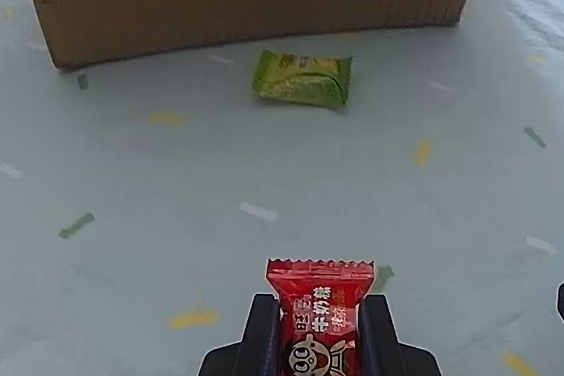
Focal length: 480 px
Longest side of the green candy packet — how long? [centimeters] Just the number.
=> 4.3
Say the depth of the white speckled cloth. [centimeters] Just the number.
=> 20.1
